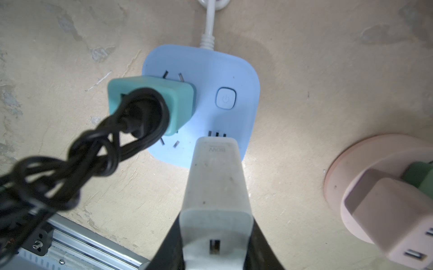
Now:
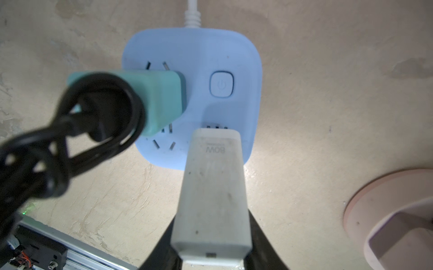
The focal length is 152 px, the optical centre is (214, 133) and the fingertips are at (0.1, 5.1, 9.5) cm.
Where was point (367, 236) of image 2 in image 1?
[342, 197]
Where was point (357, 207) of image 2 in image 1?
[335, 172]
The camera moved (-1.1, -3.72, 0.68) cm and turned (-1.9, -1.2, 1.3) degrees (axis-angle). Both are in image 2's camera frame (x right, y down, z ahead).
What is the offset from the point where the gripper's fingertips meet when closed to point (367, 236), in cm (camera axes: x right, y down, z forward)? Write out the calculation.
In image 1: (342, 197)
Lens distortion: small
Without the rotation = (342, 197) rotated by (1.9, 1.2, -1.3) degrees = (347, 189)
Disparity in y = 189 - 236 = -47 px
Pixels from centre = 189 - 133 = 56 px
Depth = (focal length · move down - pixels from centre · move ahead) / disparity = (152 · (-3.72) - 56 · 0.68) / (-47) = (-565.44 - 38.08) / (-47) = -603.52 / (-47) = 12.8 cm
Right of the camera ≈ 12.9 cm
Down from the camera ≈ 8.1 cm
From the fingertips = (right, down, depth) - fingertips = (12.9, 8.1, 12.8) - (0.1, 5.1, 9.5) = (12.8, 3.0, 3.3) cm
Between the fingers? no
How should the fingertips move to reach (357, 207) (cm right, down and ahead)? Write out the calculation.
In image 1: (335, 172)
Lens distortion: small
Without the rotation = (335, 172) rotated by (1.9, 1.2, -1.3) degrees = (340, 164)
Disparity in y = 164 - 207 = -43 px
Pixels from centre = 164 - 133 = 31 px
Depth = (focal length · move down - pixels from centre · move ahead) / disparity = (152 · (-3.72) - 31 · 0.68) / (-43) = (-565.44 - 21.08) / (-43) = -586.52 / (-43) = 13.6 cm
Right of the camera ≈ 12.9 cm
Down from the camera ≈ 6.2 cm
From the fingertips = (right, down, depth) - fingertips = (12.9, 6.2, 13.6) - (0.1, 5.1, 9.5) = (12.8, 1.1, 4.1) cm
Between the fingers? no
